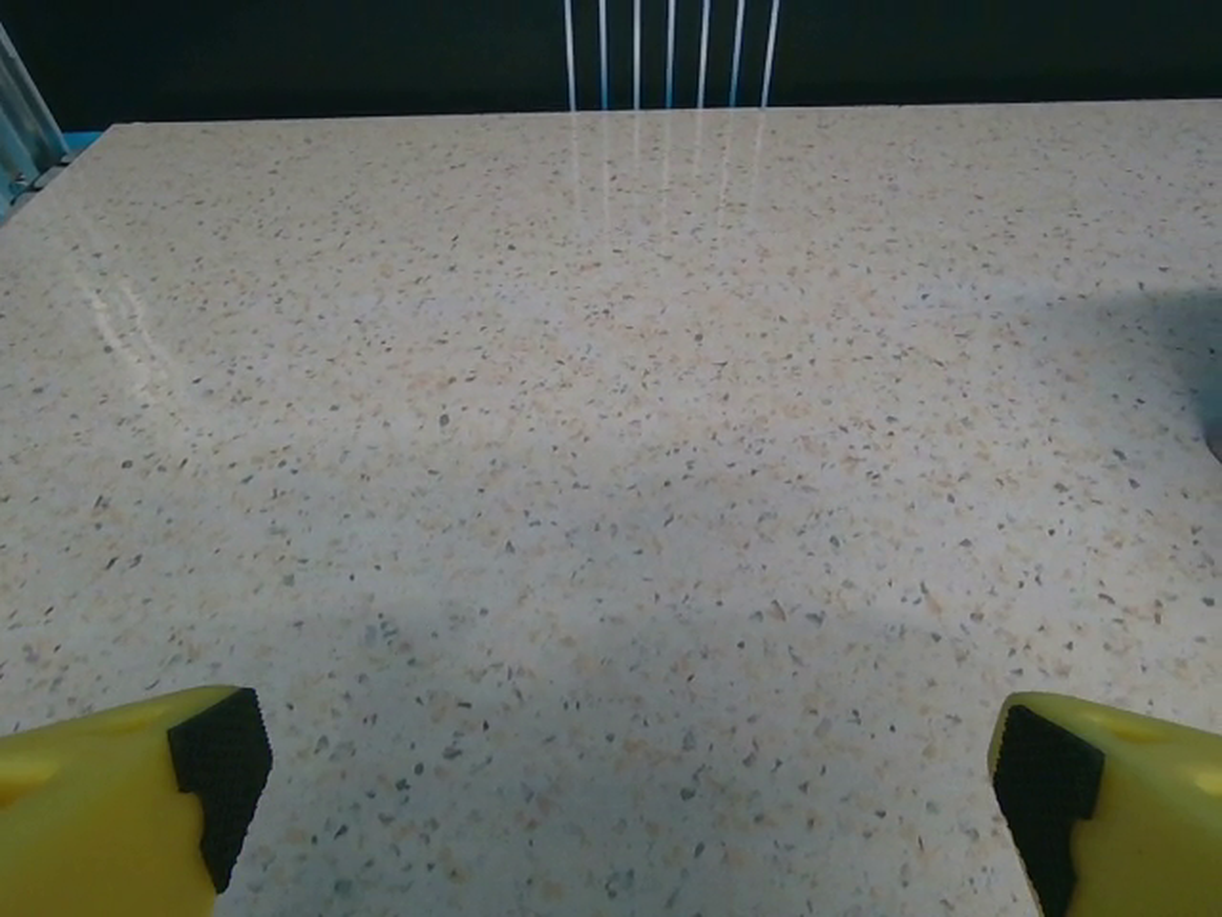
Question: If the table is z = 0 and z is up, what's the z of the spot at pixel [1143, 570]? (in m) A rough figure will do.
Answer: It's 0.00 m up.

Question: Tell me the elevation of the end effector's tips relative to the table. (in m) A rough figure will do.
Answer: The tips are 0.08 m up.

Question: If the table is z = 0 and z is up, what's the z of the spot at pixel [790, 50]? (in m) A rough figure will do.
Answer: It's 0.02 m up.

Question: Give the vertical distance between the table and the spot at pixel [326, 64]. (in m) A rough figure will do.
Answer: It's 0.02 m up.

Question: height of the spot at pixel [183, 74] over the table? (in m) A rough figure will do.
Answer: Its height is 0.02 m.

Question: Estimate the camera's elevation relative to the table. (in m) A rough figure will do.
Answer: The camera is at 0.17 m.

